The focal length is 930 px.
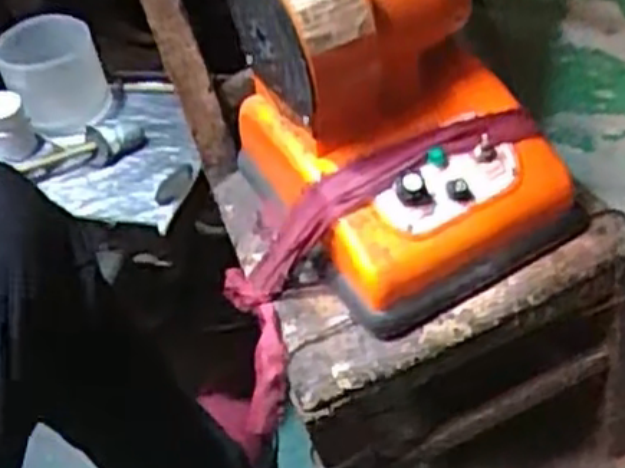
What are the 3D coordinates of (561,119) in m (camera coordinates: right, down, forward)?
(0.308, -0.142, 1.138)

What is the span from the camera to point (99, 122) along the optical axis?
0.887m

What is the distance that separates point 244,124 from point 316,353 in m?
0.198

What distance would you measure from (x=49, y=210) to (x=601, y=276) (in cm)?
38.5

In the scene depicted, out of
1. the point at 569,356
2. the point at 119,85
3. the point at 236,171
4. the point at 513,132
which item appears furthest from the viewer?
the point at 119,85

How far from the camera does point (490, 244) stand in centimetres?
64.0

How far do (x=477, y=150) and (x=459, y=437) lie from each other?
24.2 centimetres

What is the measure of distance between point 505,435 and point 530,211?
27.0 centimetres

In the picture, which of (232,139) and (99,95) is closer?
(232,139)

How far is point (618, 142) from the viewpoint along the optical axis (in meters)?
1.101

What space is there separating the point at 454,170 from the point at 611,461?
390mm

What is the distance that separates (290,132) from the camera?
2.214ft

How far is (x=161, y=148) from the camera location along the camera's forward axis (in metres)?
0.870

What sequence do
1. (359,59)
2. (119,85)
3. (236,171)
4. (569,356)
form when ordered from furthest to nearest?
(119,85) > (236,171) > (569,356) > (359,59)

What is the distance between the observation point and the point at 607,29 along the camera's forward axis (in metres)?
1.220

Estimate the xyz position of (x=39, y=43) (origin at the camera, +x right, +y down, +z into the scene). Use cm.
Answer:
(-25.3, -17.7, 89.5)

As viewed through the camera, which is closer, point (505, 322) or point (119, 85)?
point (505, 322)

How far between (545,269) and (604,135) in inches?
20.37

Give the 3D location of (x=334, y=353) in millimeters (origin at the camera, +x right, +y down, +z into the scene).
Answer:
(15, 84, 651)

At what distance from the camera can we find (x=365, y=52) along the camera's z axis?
59.0cm

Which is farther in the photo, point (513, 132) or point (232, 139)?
point (232, 139)

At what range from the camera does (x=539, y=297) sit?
657 mm

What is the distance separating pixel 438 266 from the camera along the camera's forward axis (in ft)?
2.083
